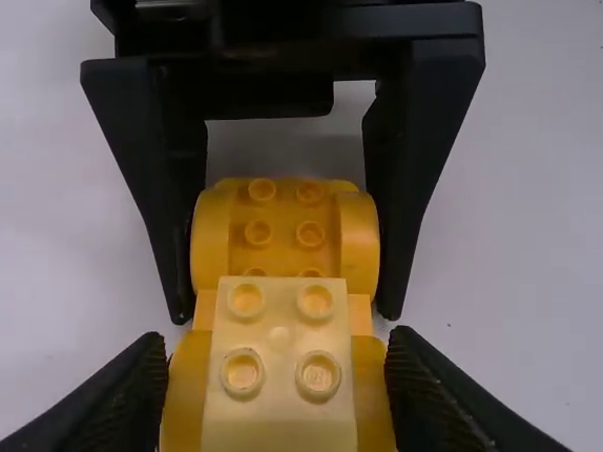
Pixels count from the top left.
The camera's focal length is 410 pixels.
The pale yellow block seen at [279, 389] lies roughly 0.009 metres from the fingertips.
